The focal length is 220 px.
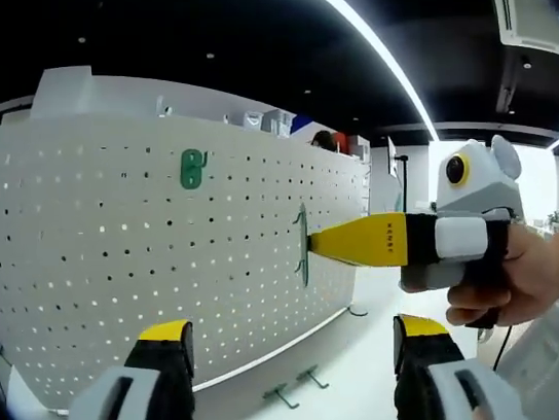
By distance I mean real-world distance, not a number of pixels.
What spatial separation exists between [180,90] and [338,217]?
9.458 feet

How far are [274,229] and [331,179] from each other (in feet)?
0.534

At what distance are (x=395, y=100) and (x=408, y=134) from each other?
164.4 cm

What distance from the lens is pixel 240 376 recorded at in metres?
0.275

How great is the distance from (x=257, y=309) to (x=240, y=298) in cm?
4.0

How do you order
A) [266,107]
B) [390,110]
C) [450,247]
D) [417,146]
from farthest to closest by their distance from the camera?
[417,146]
[390,110]
[266,107]
[450,247]

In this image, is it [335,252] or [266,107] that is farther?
[266,107]

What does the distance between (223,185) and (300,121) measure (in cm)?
400.7

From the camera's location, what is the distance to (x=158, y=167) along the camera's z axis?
0.202 metres

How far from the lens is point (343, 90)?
305.9cm

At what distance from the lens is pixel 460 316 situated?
114 millimetres

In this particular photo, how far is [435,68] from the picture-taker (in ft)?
6.598

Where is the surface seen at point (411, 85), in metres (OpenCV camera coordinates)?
(1.770, -1.736, 2.219)

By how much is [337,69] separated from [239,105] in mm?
1521

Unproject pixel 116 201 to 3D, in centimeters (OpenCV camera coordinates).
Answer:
(-16.3, -1.1, 17.3)

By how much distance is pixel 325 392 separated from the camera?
0.236 meters

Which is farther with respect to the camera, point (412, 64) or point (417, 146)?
point (417, 146)

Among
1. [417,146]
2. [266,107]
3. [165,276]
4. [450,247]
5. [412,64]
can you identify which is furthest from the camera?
[417,146]

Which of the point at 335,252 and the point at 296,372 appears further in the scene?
the point at 296,372

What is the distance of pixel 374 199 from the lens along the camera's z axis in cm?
475.0

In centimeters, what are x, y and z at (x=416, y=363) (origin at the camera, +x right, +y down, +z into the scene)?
(5.2, 5.9, 5.5)

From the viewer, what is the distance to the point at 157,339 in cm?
7.7

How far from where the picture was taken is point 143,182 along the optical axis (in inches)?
7.55
